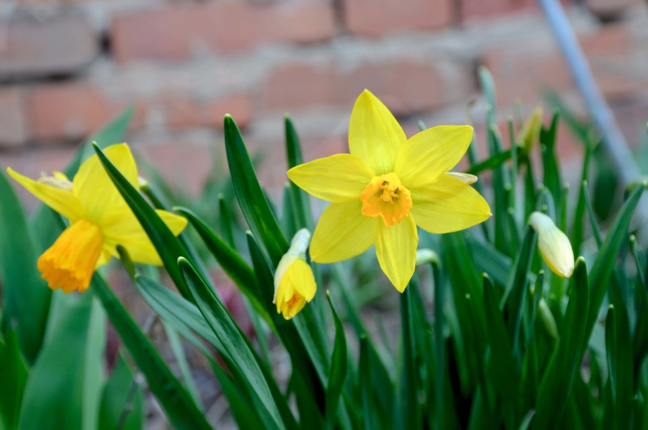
Prompt: Before I do anything, I need to know how wide the daffodil petal at 333,177 is. (in inches)
Response: 0.6 in

Prompt: Planning a pinch grasp: is the second yellow daffodil at 389,191 narrower than the 5 in finger gap? Yes or no?
Response: yes

Prompt: Determine the physical width of the yellow daffodil bud at 294,278. (in inches)
Response: 0.6 in

Prompt: Guess the length of the daffodil petal at 333,177. (in inches)
Response: 1.2 in

Prompt: Do you think the red brick at 349,84 or the daffodil petal at 333,177 is closer to the camera?
Response: the daffodil petal

Prompt: length the yellow daffodil bud at 294,278 please
(in inches)
Response: 1.3 in

